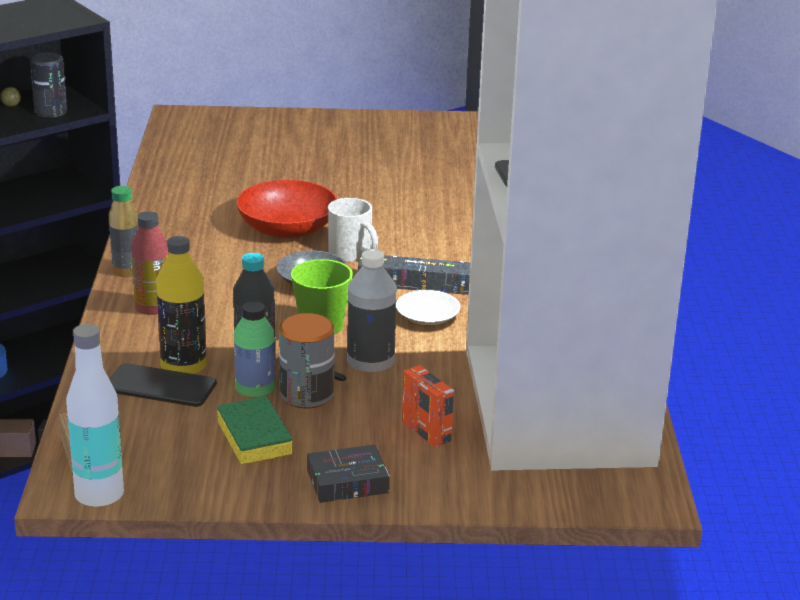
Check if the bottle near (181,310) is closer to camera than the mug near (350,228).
yes
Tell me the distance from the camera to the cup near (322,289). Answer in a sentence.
The depth of the cup near (322,289) is 7.5ft.
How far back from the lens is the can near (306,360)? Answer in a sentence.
The camera is separated from the can near (306,360) by 6.9ft.
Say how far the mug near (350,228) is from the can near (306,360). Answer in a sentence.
A straight line from the mug near (350,228) to the can near (306,360) would be 1.4ft long.
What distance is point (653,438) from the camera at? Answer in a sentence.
From where the picture was taken, point (653,438) is about 6.7ft away.
